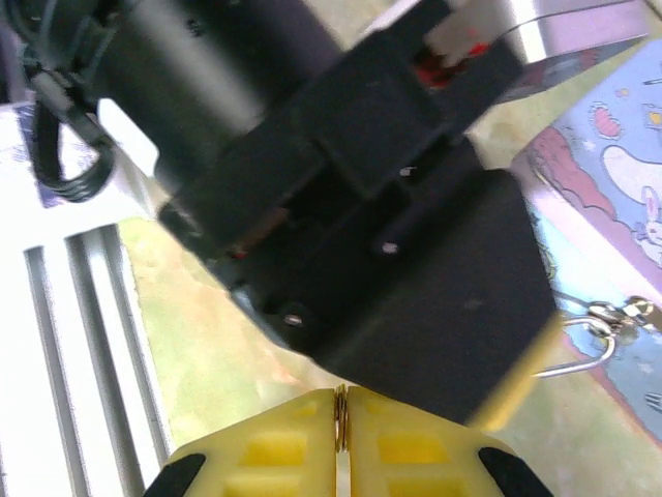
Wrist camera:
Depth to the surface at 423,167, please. Approximately 8.5 cm.
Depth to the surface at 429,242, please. Approximately 8.5 cm.
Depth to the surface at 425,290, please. Approximately 8.1 cm.
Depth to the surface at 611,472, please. Approximately 20.3 cm.
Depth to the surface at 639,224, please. Approximately 16.6 cm.
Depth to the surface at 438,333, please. Approximately 8.2 cm.
